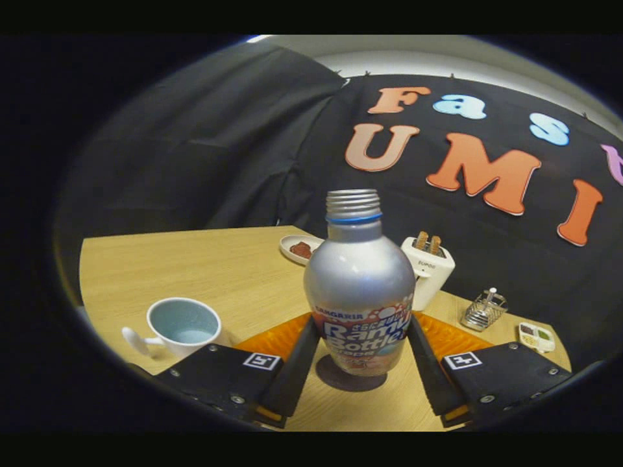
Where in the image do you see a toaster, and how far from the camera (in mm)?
[428, 269], 382 mm

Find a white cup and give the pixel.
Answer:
[183, 325]

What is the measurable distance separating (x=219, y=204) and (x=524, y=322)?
1183 mm

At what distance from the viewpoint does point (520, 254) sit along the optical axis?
1.329 ft

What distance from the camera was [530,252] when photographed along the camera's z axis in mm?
379

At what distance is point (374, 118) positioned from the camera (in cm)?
68.6

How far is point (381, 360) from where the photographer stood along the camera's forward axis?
11.4 cm

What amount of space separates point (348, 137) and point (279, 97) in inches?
13.73

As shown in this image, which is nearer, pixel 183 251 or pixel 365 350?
pixel 365 350

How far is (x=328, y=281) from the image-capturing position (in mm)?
100

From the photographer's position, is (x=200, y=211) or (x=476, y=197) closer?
(x=476, y=197)

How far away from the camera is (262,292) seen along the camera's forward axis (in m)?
0.38

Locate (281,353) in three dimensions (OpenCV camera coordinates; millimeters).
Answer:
(-20, 70, 94)

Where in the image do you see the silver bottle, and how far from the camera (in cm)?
[359, 299], 9.3 cm

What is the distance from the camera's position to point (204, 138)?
59.0 centimetres

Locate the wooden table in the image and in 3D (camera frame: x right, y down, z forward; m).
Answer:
(209, 272), at (-0.207, 0.083, 0.386)

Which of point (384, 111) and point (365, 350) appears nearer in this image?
point (365, 350)

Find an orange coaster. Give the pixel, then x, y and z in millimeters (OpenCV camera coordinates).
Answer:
(450,337), at (74, 67, 85)

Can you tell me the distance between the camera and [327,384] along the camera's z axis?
7.76 inches

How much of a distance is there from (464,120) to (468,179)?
0.25 meters

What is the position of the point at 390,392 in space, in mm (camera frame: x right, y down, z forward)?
(88, 242, 188)

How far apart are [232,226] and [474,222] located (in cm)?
85.5
